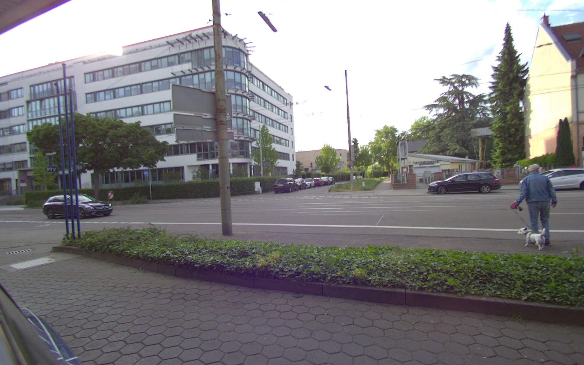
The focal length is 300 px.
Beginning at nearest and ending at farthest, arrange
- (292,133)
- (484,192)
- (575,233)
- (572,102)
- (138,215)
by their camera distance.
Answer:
(575,233) < (138,215) < (484,192) < (572,102) < (292,133)

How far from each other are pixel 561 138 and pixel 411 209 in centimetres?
2272

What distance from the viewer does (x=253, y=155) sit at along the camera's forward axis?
42289 millimetres

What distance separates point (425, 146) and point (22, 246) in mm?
79367

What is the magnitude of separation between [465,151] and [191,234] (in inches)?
2590

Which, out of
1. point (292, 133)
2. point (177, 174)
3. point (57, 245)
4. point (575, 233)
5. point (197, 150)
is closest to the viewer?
point (575, 233)

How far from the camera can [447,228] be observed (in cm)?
925

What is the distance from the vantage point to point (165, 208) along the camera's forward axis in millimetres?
23419

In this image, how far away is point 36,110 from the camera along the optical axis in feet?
168

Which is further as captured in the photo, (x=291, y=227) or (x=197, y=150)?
(x=197, y=150)

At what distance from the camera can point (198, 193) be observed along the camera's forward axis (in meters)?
32.5

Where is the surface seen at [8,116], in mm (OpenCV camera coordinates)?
(-49516, -11262, 53852)

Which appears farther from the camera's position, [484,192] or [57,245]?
[484,192]

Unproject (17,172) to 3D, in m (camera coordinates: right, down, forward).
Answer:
(-47.84, -1.56, 53.78)

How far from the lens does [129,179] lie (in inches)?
1805

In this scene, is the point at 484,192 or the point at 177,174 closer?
the point at 484,192

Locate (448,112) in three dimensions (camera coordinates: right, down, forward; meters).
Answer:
(38.38, -15.94, 72.36)

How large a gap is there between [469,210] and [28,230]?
2052cm

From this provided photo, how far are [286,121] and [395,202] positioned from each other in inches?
2137

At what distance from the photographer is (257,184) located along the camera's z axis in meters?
34.4

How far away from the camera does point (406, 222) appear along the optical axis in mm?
10606

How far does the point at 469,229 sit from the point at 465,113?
2969 inches

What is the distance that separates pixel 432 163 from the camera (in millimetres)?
41499
